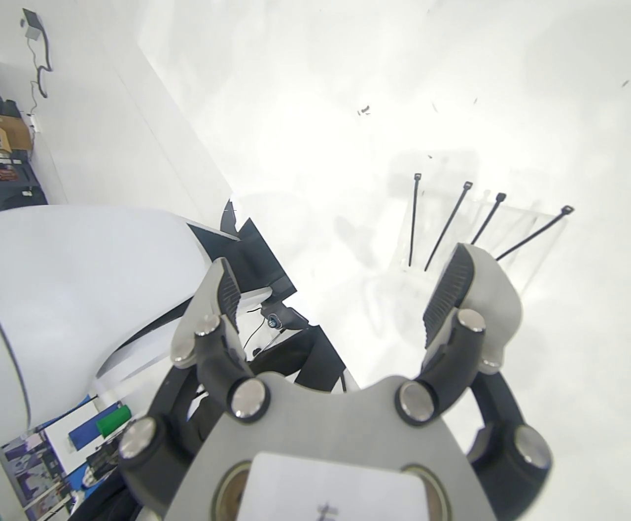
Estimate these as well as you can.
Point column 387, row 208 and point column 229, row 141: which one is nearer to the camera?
point column 387, row 208
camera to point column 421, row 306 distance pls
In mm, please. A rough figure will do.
227
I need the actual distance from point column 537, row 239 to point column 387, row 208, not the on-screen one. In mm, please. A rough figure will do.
119
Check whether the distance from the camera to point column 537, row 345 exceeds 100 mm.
Yep.
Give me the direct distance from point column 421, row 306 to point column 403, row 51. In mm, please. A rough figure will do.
230
